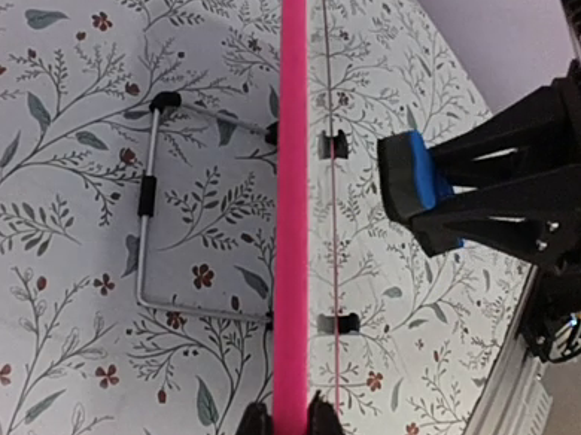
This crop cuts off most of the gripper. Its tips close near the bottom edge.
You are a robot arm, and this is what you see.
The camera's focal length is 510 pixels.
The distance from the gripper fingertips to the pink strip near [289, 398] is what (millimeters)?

13

